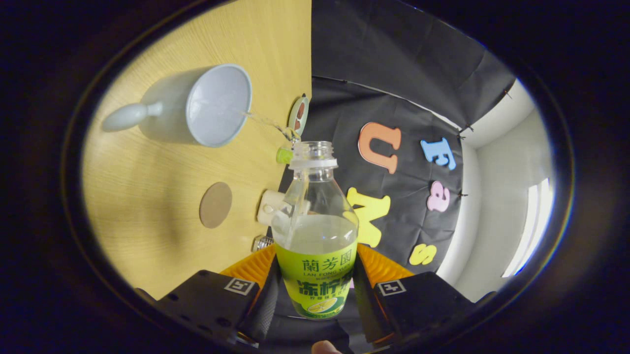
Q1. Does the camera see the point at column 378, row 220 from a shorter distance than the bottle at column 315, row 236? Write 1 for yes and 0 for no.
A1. 0

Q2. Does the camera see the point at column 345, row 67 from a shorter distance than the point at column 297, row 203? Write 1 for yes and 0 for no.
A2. 0

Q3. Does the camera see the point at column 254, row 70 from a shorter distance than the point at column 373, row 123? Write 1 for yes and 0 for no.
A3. 1

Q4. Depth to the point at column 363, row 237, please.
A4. The point at column 363, row 237 sits about 84.6 cm away.

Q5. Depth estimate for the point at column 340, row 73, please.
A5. It's roughly 79.9 cm from the lens.

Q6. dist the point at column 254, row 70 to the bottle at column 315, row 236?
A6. Approximately 35.8 cm.

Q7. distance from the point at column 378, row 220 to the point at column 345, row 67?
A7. That's roughly 111.5 cm.

